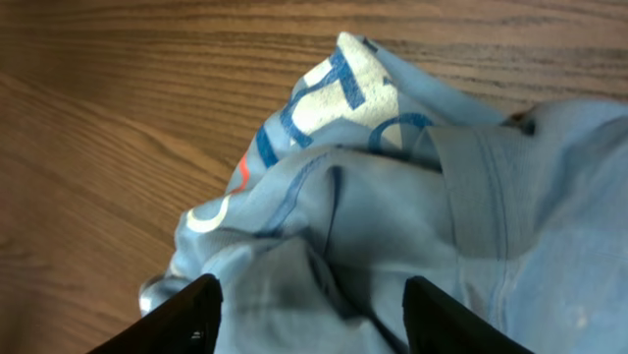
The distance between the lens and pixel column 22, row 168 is 30.5 centimetres.
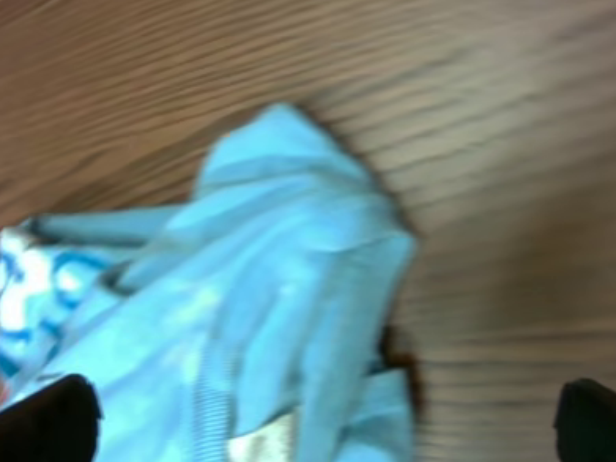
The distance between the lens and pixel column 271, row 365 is 21.0 centimetres.
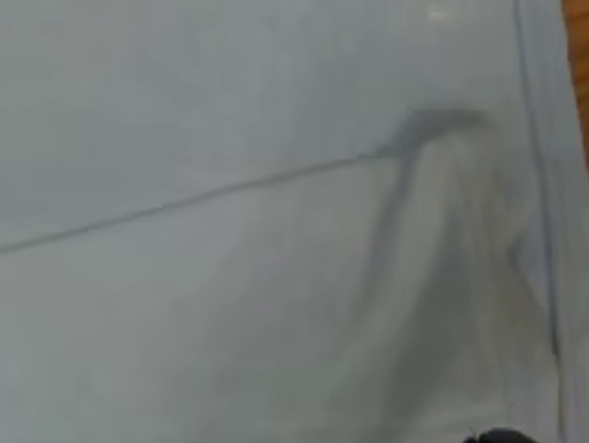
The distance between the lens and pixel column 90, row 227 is 34.4 centimetres.
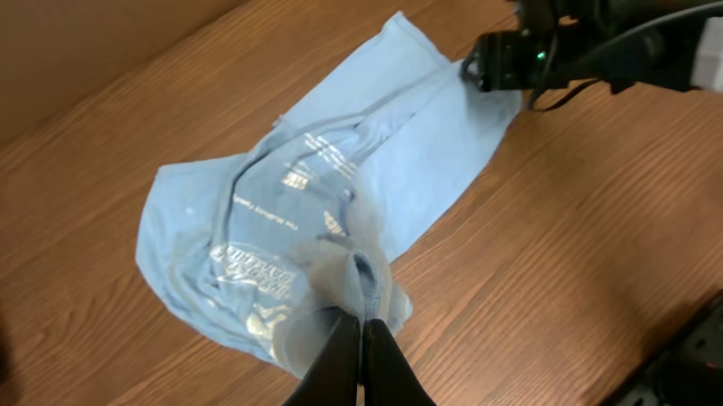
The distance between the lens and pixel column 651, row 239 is 50.5 centimetres.
